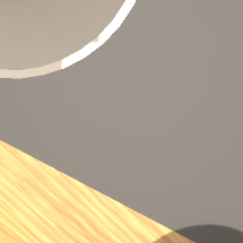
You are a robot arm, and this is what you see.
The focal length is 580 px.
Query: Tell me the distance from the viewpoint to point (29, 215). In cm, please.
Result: 33.0 cm
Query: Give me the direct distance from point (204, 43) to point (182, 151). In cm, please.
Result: 6.1 cm
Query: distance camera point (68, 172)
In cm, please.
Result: 32.3 cm
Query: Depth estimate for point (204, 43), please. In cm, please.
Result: 30.5 cm
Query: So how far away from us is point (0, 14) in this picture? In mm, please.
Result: 234 mm
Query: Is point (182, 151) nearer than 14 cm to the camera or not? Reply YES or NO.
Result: NO
